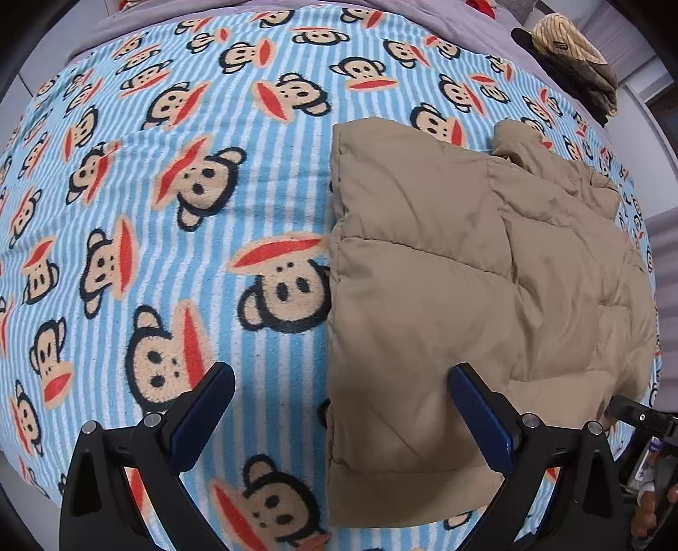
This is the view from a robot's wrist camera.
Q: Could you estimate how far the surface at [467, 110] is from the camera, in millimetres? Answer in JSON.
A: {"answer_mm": 256}
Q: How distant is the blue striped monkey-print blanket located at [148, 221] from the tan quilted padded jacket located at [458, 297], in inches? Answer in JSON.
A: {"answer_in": 8.7}
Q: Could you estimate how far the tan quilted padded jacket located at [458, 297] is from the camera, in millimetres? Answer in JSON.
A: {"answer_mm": 116}
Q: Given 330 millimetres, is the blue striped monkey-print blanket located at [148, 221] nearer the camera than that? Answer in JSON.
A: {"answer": true}
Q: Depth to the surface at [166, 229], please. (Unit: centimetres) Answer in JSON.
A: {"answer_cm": 16.5}
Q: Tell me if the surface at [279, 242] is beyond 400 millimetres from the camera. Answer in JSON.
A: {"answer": false}
